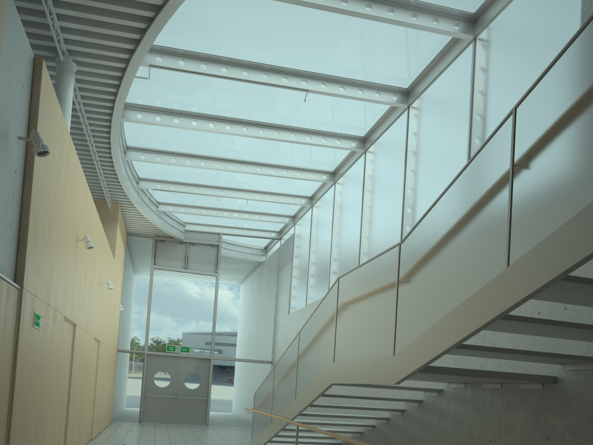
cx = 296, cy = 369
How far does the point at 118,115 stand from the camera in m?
7.57

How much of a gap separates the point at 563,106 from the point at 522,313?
2666mm

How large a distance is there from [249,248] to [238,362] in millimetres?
3682

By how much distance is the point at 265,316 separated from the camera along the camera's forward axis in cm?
1587

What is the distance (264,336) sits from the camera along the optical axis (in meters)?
15.9

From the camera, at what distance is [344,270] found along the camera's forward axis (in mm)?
10132

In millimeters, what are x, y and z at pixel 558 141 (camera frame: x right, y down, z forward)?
(1403, -1224, 2634)

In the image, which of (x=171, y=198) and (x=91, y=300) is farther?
(x=171, y=198)

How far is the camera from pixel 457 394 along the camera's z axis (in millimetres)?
5965

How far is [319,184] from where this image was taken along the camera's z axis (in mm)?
11863

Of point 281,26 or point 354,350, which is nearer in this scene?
point 354,350

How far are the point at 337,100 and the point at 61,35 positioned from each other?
419cm

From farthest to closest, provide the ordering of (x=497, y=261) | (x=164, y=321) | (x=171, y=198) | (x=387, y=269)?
(x=164, y=321) → (x=171, y=198) → (x=387, y=269) → (x=497, y=261)

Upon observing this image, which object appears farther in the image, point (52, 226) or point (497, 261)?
point (52, 226)

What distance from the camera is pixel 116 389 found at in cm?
1459

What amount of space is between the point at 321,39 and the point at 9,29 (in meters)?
4.24

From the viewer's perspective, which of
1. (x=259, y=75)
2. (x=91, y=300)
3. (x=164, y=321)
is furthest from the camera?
(x=164, y=321)

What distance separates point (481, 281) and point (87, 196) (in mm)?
6213

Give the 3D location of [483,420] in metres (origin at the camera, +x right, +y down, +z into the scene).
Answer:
(2.08, 0.56, 5.47)

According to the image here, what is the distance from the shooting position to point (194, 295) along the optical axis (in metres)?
15.3

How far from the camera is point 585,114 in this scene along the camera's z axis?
247 centimetres

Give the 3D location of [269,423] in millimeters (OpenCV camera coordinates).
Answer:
(-477, 956, 8716)

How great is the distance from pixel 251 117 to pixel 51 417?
6.10 meters
